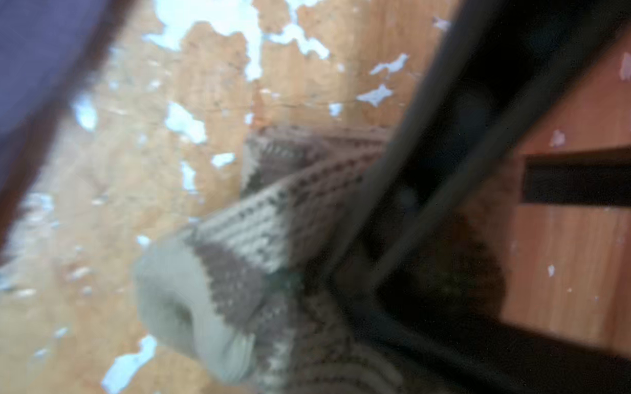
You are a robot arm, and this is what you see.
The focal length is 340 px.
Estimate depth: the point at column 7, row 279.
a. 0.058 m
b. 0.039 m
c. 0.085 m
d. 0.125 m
c. 0.085 m
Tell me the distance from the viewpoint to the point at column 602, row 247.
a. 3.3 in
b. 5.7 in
b. 5.7 in
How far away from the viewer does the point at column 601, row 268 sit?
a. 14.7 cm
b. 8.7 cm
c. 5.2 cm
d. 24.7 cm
a. 14.7 cm
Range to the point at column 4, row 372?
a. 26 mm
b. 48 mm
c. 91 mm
c. 91 mm
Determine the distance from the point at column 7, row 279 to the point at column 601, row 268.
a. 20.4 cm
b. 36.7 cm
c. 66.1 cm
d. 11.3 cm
a. 20.4 cm
